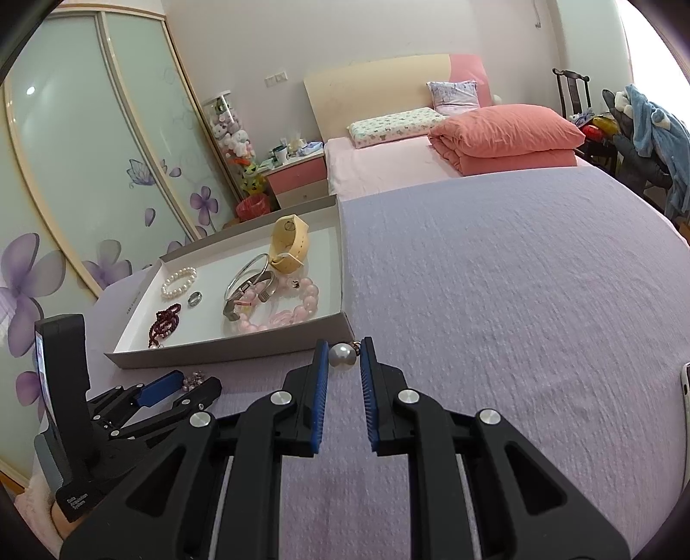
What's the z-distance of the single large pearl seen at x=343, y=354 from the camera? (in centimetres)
12.0
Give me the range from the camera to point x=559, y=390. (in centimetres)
12.2
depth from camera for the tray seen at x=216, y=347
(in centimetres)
20.2
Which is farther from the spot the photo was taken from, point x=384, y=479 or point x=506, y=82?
point x=506, y=82
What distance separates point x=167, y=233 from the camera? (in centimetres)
126.7
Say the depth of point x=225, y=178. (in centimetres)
202.0
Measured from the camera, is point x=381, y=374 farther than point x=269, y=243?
No
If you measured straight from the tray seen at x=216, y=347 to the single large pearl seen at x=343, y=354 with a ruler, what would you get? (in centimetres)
13.7
